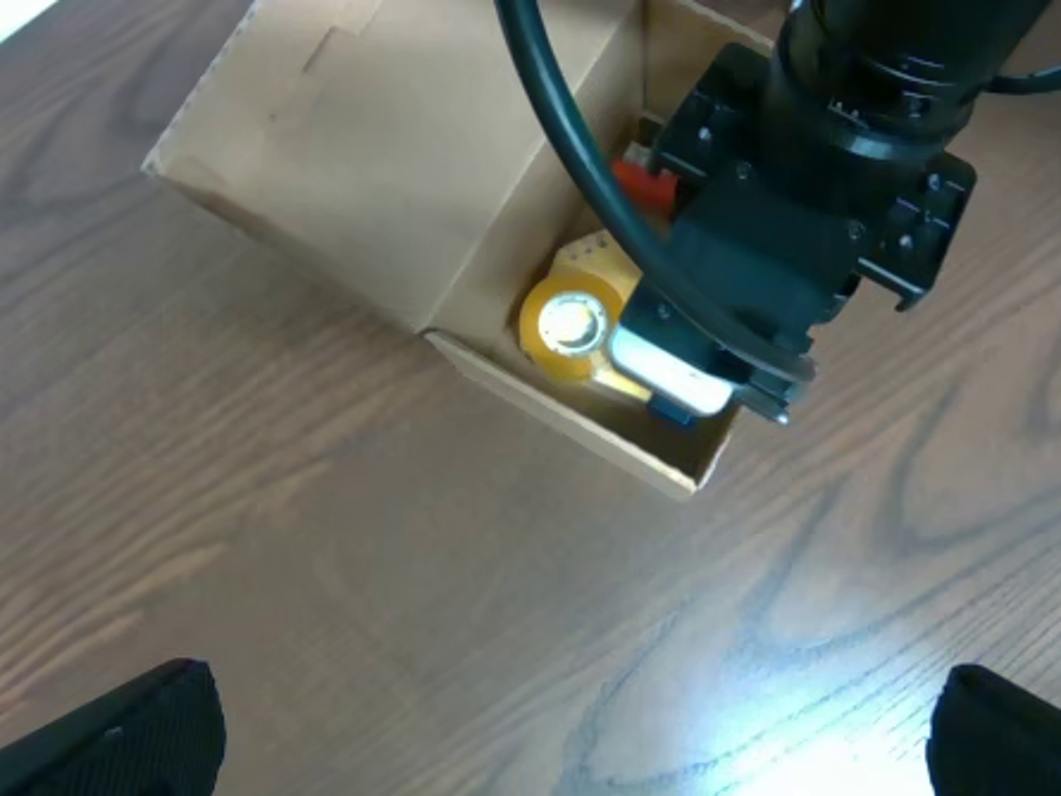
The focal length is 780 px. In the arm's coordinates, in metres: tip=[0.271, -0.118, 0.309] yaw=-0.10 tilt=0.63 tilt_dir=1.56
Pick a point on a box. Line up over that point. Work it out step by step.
Box: at (354, 141)
Spot straight below the gripper: (605, 597)
Error right in the image ≈ -0.114 m
Error up in the image ≈ 0.210 m
Image right, in the arm's axes = (cos(yaw), sin(yaw)) = (cos(-0.10), sin(-0.10)) = (0.995, -0.100)
Image up, in the arm's axes = (-sin(yaw), cos(yaw)) = (0.100, 0.995)
Move = error right × image right + error up × image up = -0.114 × (0.995, -0.100) + 0.210 × (0.100, 0.995) = (-0.092, 0.220) m
Target = tip + move = (0.271, -0.118) + (-0.092, 0.220) = (0.179, 0.102) m
Length of the move = √((-0.092)² + 0.220²) = 0.238 m
Already lined up (within 0.02 m)? 0.238 ≥ 0.02, so no
